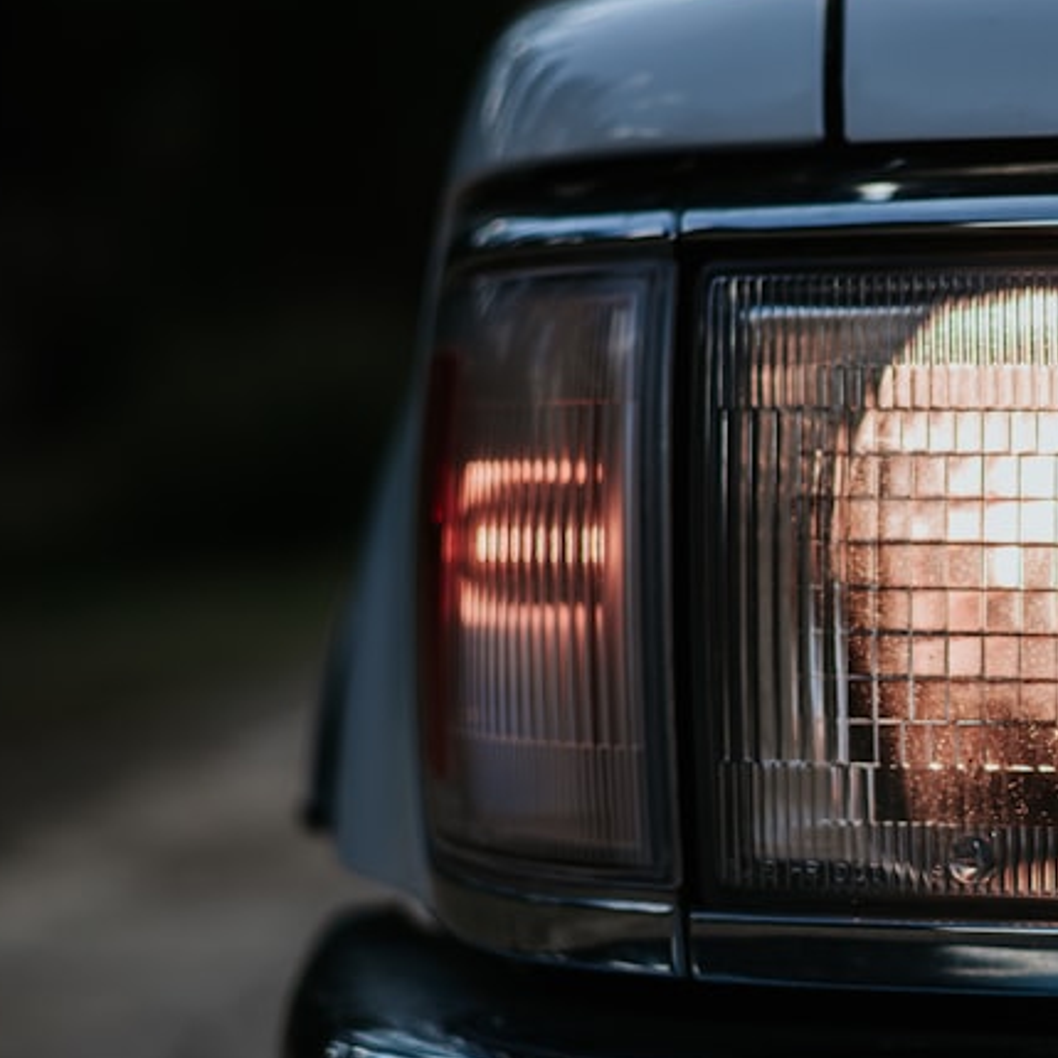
<question>What distance separates the turn signal light @ [543, 573] from the camera?</question>
<answer>878 mm</answer>
<question>Let me know the depth of the spot at pixel [787, 504].</question>
<answer>855 mm</answer>
<question>Check: the spot at pixel [812, 820] nearer than 500 mm to camera?</question>
<answer>no</answer>
